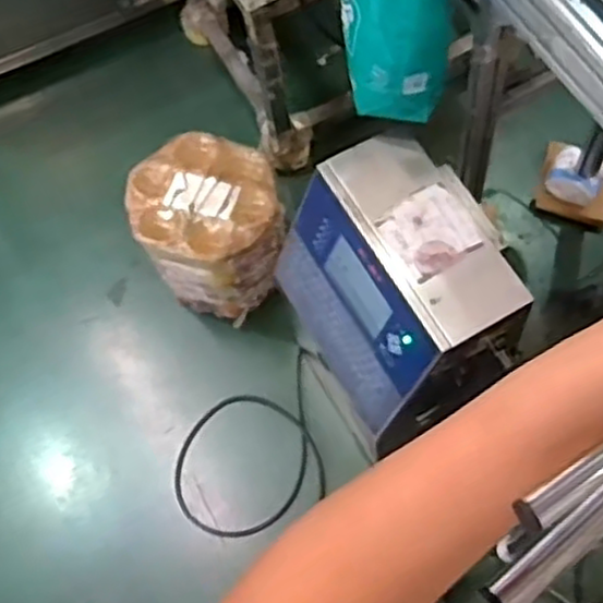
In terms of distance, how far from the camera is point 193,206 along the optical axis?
1.553 meters

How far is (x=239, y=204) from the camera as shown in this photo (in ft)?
5.021

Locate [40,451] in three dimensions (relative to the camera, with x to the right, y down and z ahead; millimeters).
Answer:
(-527, 308, 1689)

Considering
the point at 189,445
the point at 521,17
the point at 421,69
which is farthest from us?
the point at 189,445

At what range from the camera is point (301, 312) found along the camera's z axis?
1.384 metres

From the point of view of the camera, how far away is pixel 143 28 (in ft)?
7.343

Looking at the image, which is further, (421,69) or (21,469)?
(21,469)

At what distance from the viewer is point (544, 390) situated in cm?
33.8

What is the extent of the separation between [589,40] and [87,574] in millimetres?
1281

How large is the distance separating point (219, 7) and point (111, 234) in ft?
2.106

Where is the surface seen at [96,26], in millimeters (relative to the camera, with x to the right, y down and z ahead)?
(-521, -709, 2085)

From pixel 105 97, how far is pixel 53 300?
61.2 centimetres

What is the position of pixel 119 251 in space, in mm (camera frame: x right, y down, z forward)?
(-418, -118, 1890)

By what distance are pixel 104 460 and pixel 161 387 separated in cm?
18.5

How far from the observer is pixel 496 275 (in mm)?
1103

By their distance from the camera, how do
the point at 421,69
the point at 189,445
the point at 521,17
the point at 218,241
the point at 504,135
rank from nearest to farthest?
the point at 521,17 < the point at 421,69 < the point at 218,241 < the point at 189,445 < the point at 504,135

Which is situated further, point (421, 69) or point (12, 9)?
point (12, 9)

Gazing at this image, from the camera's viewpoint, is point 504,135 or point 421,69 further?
point 504,135

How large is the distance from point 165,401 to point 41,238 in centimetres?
54.1

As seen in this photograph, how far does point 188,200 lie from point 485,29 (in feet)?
2.311

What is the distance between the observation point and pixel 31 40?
204.0 centimetres

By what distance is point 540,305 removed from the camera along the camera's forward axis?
1662 mm

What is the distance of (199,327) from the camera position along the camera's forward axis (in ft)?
5.796
